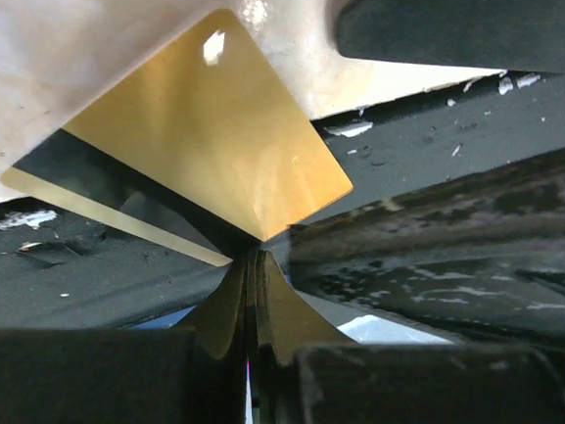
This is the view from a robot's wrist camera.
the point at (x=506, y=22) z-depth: 3.6 inches
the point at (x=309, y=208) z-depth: 5.7 inches
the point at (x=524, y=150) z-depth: 7.0 inches
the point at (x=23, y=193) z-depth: 3.9 inches
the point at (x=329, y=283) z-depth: 2.7 inches
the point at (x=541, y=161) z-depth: 1.8 inches
